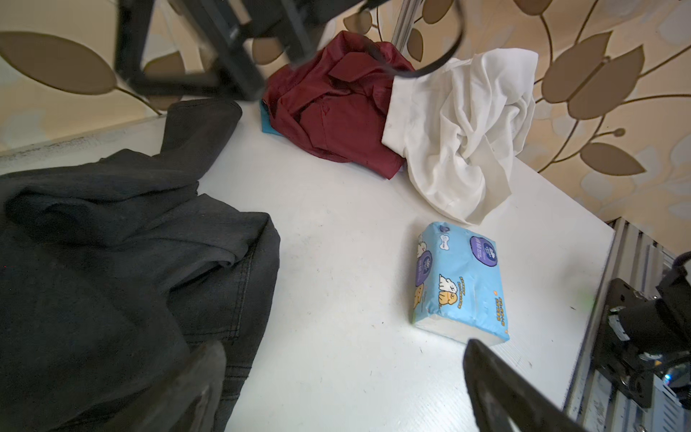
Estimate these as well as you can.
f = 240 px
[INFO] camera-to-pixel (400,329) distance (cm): 31.5
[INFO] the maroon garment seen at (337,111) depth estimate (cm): 49.9
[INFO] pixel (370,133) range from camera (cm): 49.4
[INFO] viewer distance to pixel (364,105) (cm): 52.8
